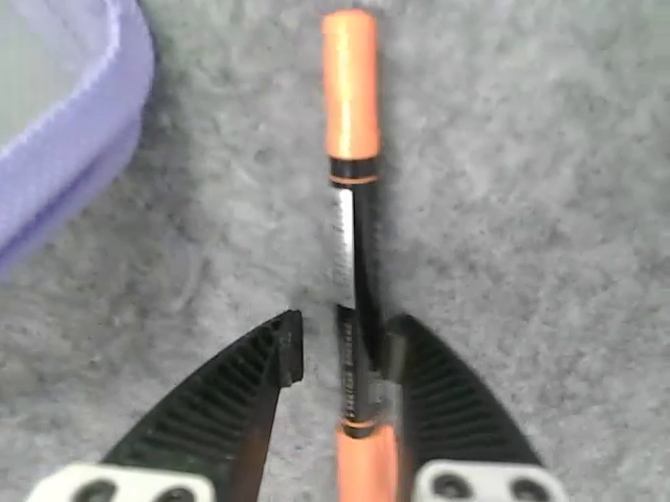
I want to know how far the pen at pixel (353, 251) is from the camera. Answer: 10.8 cm
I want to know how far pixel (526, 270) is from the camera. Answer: 12.2 cm
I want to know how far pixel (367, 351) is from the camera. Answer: 11.8 cm
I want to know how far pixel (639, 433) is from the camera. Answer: 14.6 cm
